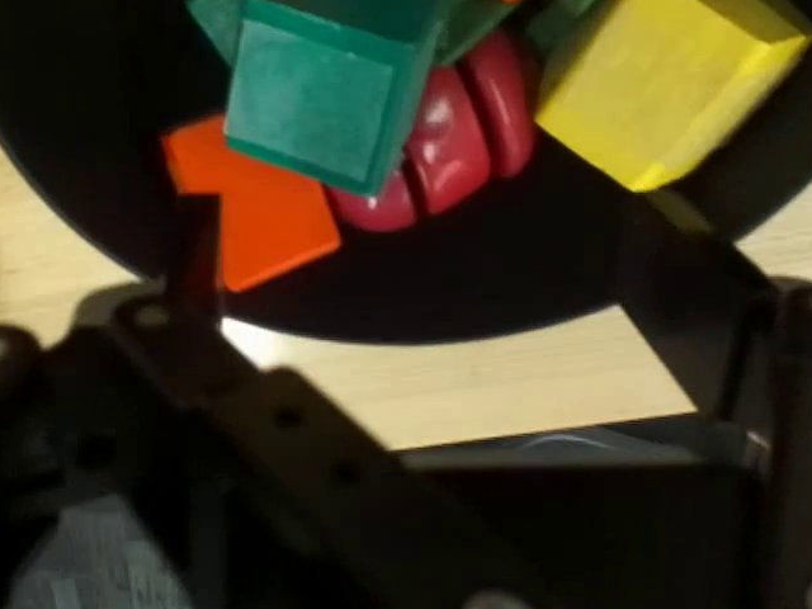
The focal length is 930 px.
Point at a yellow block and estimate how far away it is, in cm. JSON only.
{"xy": [666, 69], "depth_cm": 17.0}
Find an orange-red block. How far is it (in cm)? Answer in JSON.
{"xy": [279, 229], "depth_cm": 19.7}
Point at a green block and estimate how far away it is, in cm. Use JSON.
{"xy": [311, 95], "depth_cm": 16.6}
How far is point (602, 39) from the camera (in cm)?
17.4
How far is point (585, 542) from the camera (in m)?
0.084
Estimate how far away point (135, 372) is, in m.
0.108
